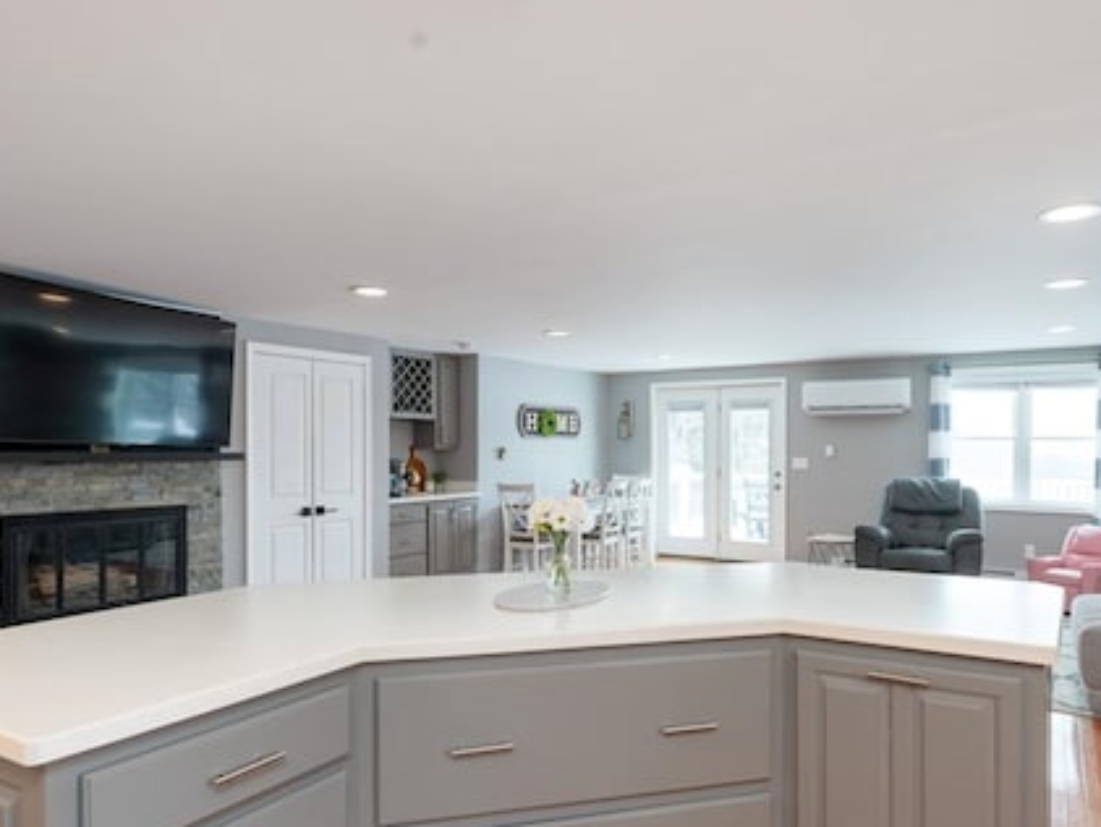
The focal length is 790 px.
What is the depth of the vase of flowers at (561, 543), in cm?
225.8
